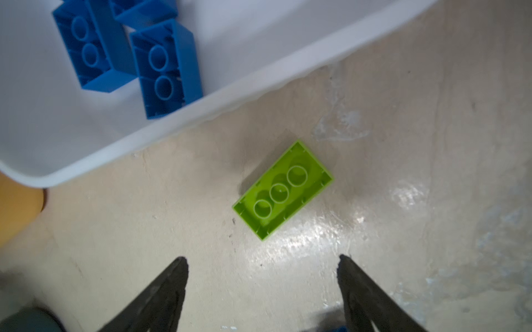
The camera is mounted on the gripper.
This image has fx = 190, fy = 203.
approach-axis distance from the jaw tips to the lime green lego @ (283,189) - 4.4 cm
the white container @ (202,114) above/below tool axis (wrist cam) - 7.3 cm up
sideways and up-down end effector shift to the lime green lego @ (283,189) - 1.3 cm right and 1.7 cm up
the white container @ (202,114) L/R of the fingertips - left
